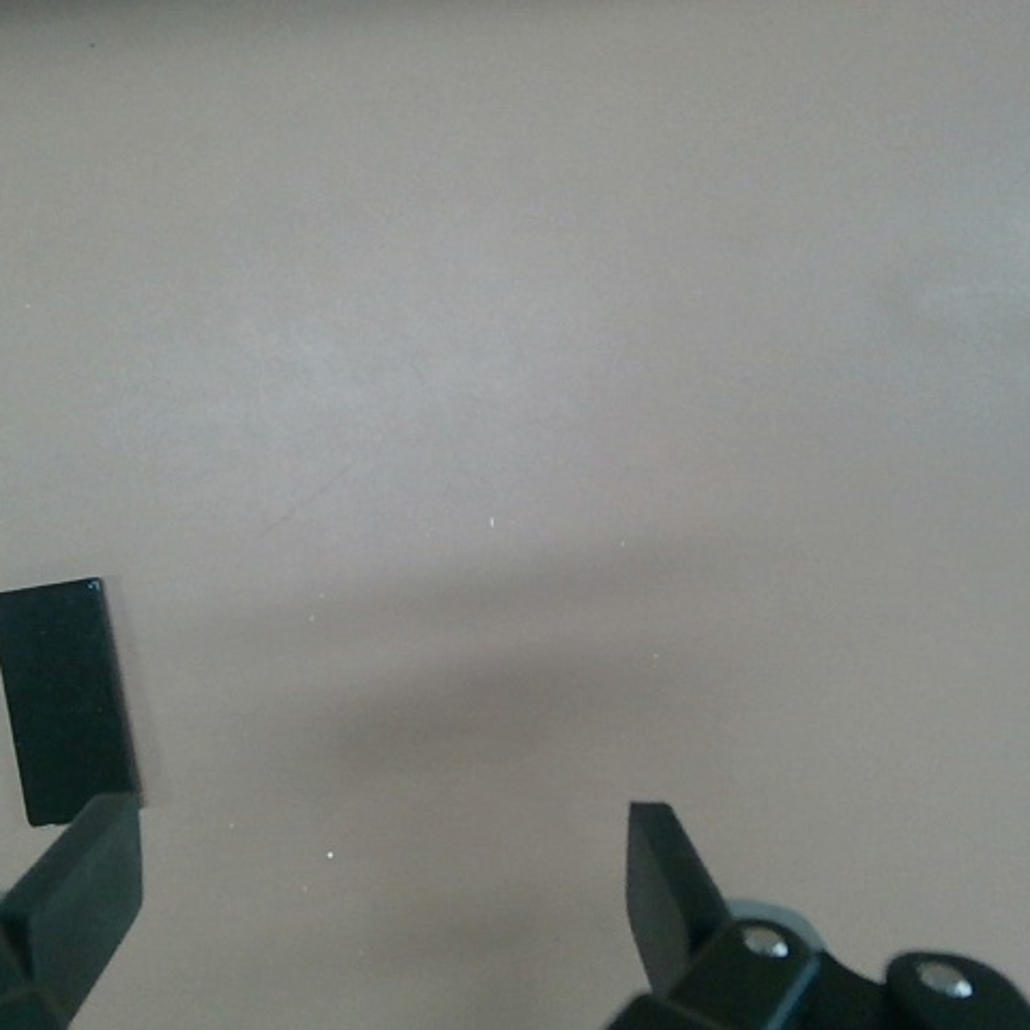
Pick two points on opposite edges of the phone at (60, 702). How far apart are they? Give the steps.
True size ≈ 7.4 cm
Opposite edges: (10, 712), (120, 692)
Size in the image = √((120 − 10)² + (712 − 692)²) = 112 px
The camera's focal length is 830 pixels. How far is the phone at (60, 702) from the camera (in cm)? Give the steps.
Depth = focal length × true size ÷ size in the image = 830 × 7.4 ÷ 112 = 54.8 cm
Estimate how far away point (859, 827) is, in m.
0.582
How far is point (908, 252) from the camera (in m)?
0.561
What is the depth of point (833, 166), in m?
0.554
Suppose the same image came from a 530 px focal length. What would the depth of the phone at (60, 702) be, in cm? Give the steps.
Depth = focal length × true size ÷ size in the image = 530 × 7.4 ÷ 112 = 35.0 cm
